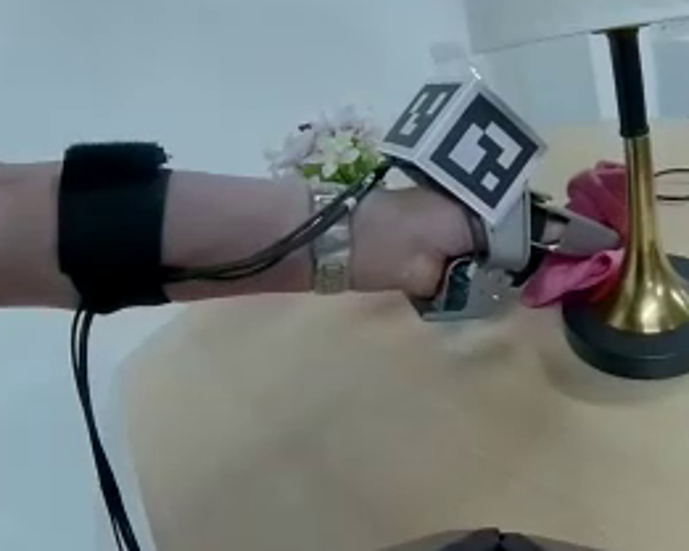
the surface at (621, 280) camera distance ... 229 mm
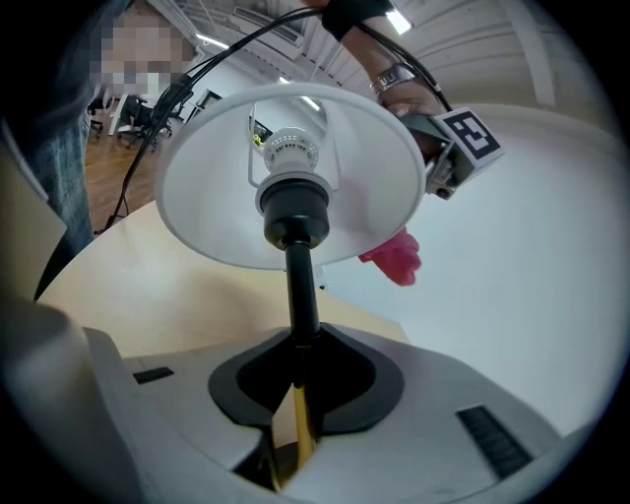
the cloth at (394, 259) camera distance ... 137 mm
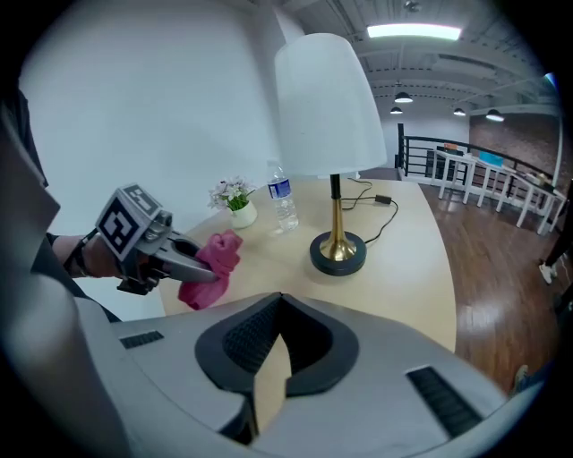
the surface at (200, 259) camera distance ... 187 mm
